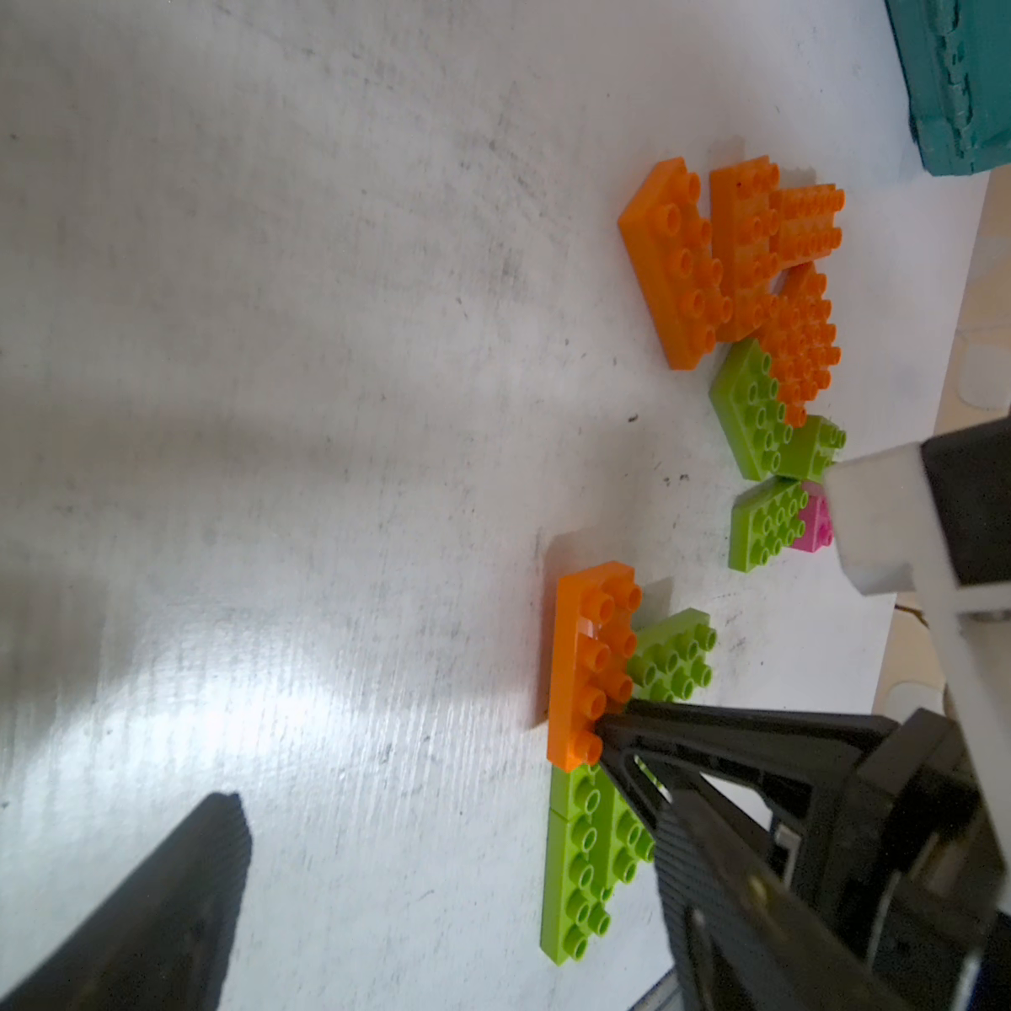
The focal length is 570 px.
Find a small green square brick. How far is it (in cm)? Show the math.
Location: (751, 412)
Opposite edges: (731, 349), (770, 475)
Size in pixels = sqrt((770 - 731)^2 + (475 - 349)^2) = 132 px
Actual size: about 6.3 cm
Distance = focal length * actual size / size in pixels = 570 * 6.3 / 132 = 27.2 cm
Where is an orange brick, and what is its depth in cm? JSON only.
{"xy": [600, 595], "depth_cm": 18.6}
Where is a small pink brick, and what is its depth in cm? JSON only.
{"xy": [813, 532], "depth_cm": 31.5}
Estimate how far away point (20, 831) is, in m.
0.11
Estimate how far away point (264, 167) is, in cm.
11.5
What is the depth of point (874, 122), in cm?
32.2
